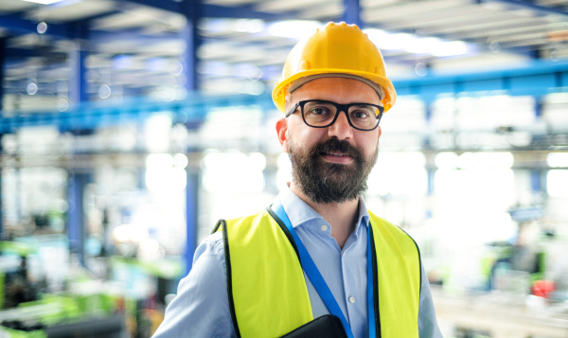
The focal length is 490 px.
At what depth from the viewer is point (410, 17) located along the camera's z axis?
30.9ft

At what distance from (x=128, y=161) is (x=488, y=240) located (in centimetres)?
791

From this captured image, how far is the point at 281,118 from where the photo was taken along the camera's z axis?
166cm

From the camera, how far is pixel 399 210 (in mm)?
14891

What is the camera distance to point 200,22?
9.14 m

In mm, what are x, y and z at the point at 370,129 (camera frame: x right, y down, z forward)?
(276, -126, 1550)

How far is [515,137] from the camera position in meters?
4.45

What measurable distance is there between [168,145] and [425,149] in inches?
145

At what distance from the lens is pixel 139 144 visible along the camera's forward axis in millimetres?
10703

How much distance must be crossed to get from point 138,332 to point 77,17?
7268mm

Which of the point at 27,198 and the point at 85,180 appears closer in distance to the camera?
the point at 85,180

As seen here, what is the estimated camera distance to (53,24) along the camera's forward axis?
37.2 feet

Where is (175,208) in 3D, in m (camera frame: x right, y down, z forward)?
(-4.59, 1.68, 20.61)

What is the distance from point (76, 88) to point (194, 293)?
38.1 ft

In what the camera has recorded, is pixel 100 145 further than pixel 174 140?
Yes

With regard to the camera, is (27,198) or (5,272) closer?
(5,272)

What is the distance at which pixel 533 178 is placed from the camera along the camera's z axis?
15.2m

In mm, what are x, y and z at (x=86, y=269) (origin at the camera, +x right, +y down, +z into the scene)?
(-4992, 2538, 12320)

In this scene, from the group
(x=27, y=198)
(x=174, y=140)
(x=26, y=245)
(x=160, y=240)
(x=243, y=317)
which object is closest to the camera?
(x=243, y=317)

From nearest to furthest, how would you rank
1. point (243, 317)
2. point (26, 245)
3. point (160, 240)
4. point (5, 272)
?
point (243, 317), point (5, 272), point (26, 245), point (160, 240)

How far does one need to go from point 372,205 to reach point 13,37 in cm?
1092

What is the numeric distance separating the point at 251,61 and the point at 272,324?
564 inches

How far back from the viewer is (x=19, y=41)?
13141mm
